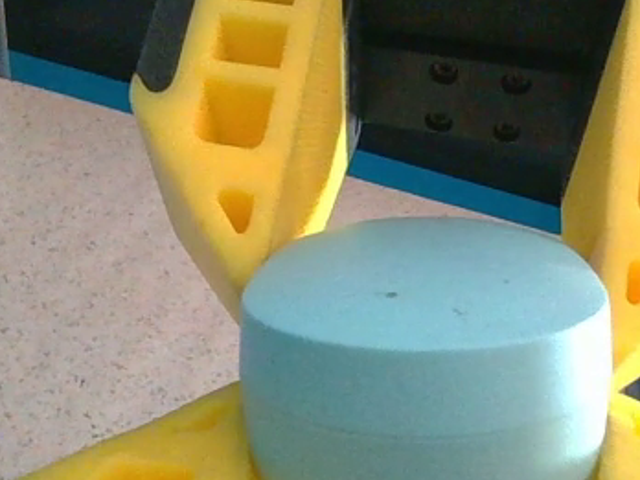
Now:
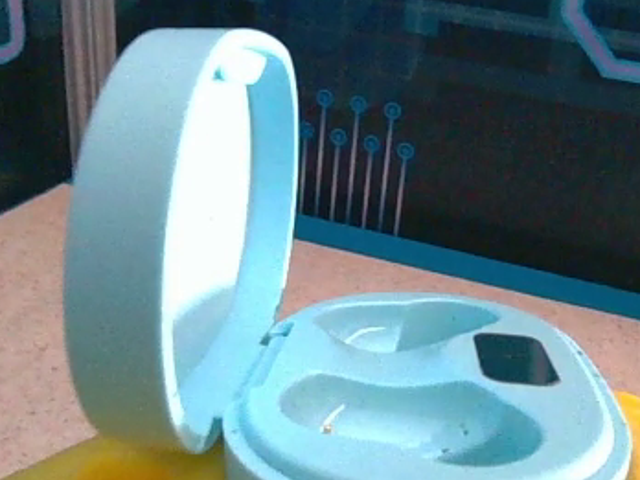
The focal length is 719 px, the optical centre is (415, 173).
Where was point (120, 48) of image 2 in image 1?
out of view
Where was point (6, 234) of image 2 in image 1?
out of view
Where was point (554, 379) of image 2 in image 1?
moved
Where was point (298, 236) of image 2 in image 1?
hidden
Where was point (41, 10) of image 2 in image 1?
out of view
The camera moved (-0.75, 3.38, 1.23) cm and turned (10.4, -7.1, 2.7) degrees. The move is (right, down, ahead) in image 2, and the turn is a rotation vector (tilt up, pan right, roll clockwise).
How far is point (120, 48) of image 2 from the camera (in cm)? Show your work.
In image 1: out of view, so can't triangulate
Depth by eye: about 77.9 cm
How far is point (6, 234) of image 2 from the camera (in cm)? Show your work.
In image 1: out of view, so can't triangulate
Depth by eye: about 66.3 cm
